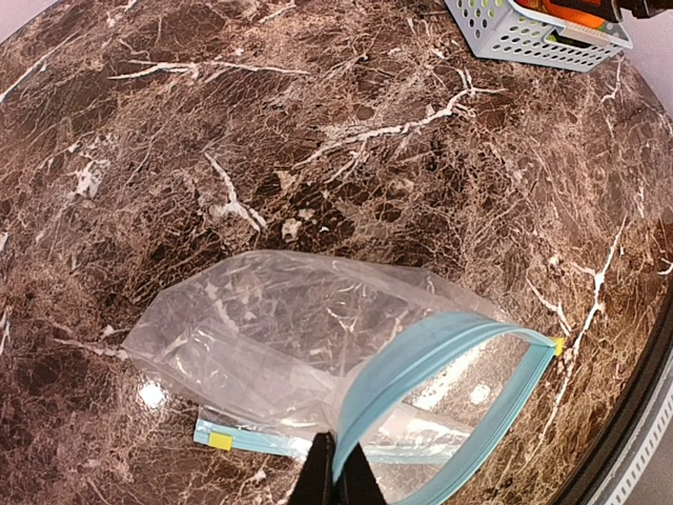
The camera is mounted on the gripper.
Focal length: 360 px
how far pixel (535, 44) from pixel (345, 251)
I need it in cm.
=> My estimate is 28.8 centimetres.
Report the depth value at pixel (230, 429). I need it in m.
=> Around 0.206 metres.
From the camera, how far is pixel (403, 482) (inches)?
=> About 8.5 inches from the camera.
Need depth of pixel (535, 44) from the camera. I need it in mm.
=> 278 millimetres, roughly.
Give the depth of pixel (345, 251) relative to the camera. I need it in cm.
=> Somewhere near 24.4 centimetres.
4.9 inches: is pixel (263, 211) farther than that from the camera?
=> yes
